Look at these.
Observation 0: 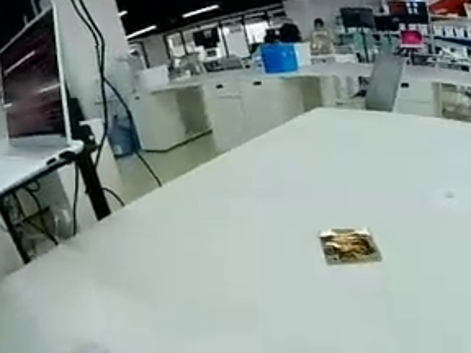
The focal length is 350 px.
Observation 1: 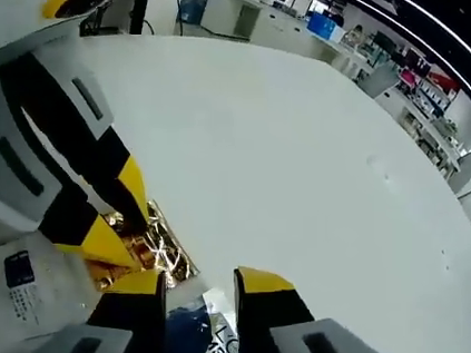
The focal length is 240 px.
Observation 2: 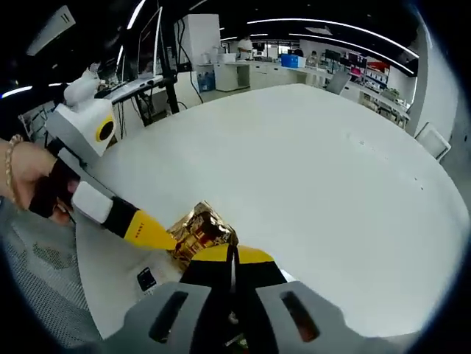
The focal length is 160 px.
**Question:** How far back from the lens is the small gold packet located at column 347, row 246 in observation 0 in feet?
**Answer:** 1.2

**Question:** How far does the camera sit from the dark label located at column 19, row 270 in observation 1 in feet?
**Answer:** 0.3

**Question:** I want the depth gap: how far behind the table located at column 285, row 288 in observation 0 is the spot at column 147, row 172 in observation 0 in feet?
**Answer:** 9.4

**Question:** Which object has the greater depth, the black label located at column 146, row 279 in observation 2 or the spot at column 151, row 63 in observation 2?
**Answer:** spot at column 151, row 63 in observation 2

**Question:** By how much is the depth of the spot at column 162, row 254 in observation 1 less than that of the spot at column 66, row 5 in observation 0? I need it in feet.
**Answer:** 11.5

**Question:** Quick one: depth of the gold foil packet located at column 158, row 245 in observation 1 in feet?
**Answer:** 0.5

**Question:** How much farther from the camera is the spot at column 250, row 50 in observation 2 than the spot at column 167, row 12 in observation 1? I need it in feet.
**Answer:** 6.9

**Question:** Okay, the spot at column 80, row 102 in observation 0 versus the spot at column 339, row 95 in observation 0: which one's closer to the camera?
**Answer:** spot at column 339, row 95 in observation 0

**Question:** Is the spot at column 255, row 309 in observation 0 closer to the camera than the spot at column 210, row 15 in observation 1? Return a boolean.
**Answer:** true

